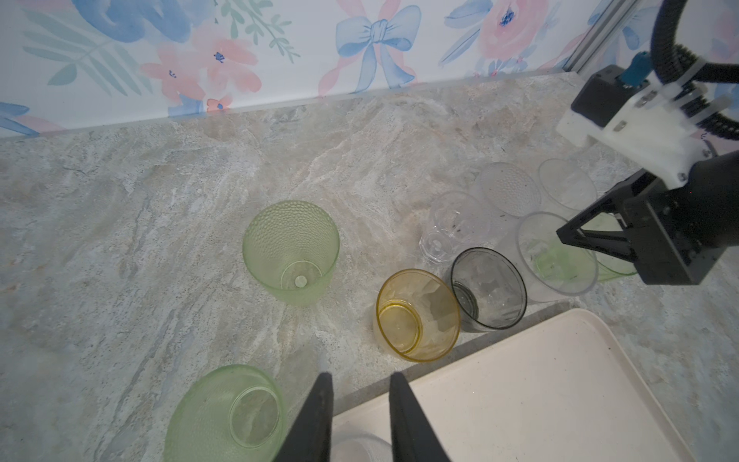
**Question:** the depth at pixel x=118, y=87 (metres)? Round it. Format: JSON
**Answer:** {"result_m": 0.35}

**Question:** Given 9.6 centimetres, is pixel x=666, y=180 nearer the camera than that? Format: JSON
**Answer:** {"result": false}

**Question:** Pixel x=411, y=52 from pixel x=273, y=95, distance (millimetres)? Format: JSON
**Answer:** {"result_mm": 252}

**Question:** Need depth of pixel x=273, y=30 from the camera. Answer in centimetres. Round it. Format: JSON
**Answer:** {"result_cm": 36}

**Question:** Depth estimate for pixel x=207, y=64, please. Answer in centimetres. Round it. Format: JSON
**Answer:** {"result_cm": 37}

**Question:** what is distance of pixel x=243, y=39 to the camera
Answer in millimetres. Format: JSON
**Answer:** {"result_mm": 357}

